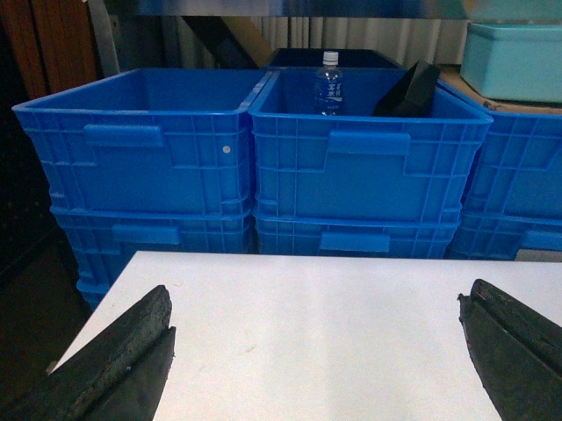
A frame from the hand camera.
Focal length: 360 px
camera to the point at (277, 300) distance pls Answer: 18 inches
Which one is farther, camera-wise: the point at (188, 133) or the point at (448, 92)? Answer: The point at (448, 92)
If I'm looking through this camera, how far away is the point at (288, 39)? Answer: 72 inches
Which has the lower depth value, the point at (120, 178) or the point at (279, 26)? Answer: The point at (120, 178)
Can you estimate how far the point at (448, 92) is from the point at (120, 178)? Answer: 22 inches
How far off is the point at (383, 296) from whoever took this picture? Answer: 18 inches
